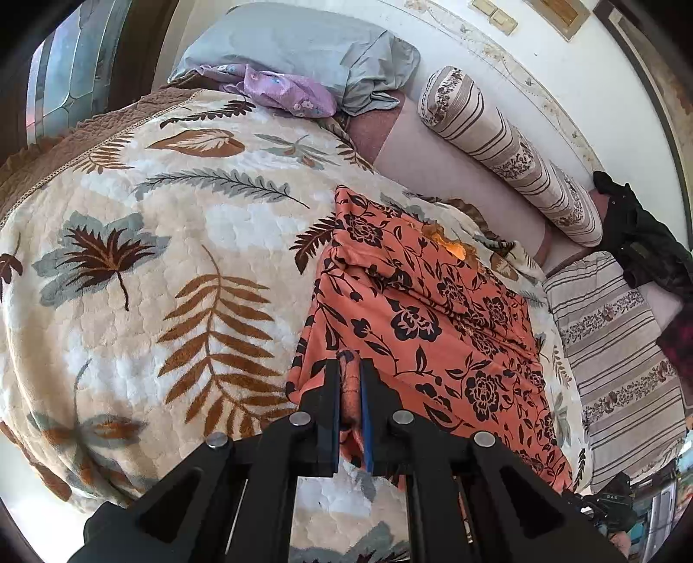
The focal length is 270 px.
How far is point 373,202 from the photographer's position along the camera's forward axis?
43.3 cm

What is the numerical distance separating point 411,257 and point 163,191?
1.145 ft

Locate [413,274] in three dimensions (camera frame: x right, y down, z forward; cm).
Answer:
(9.6, -3.3, 36.5)

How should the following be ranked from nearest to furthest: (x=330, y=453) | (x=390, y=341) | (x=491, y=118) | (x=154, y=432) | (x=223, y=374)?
(x=330, y=453) → (x=154, y=432) → (x=223, y=374) → (x=390, y=341) → (x=491, y=118)

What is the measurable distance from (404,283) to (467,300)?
0.486 feet

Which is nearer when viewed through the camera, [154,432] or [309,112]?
[154,432]

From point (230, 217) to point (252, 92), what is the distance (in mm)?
362

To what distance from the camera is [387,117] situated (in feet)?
1.77

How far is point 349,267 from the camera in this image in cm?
30.5

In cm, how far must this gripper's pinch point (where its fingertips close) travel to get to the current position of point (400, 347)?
16.1

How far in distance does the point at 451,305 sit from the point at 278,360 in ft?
0.83

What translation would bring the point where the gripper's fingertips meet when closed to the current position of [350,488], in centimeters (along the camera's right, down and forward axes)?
(0.4, 11.9, 4.4)

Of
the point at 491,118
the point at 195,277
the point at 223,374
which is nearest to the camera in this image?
the point at 223,374

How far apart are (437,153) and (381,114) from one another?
0.17 m

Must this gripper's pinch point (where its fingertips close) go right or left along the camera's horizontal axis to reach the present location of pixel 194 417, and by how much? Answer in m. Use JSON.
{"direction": "left", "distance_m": 0.105}

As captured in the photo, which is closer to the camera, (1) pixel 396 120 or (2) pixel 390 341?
(2) pixel 390 341

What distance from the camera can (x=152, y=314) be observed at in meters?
0.17

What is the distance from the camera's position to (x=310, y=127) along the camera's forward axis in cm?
50.3

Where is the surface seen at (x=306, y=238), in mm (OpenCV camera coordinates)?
(-48, -72, 318)

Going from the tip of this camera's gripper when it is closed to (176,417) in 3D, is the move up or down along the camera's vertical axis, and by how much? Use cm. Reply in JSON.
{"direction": "down", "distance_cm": 4.8}

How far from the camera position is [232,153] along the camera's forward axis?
1.156 feet

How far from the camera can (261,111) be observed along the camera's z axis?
45.6cm

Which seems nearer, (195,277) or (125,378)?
(125,378)

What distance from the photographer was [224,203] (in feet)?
0.94

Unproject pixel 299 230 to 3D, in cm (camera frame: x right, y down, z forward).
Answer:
(-5.7, -8.4, 32.2)

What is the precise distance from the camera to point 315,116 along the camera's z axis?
0.49m

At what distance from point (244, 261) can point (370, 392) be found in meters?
0.21
